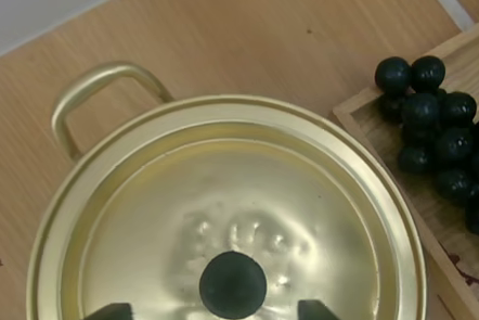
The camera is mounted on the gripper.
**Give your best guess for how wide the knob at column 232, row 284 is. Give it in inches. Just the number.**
1.0

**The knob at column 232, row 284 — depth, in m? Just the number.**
0.157

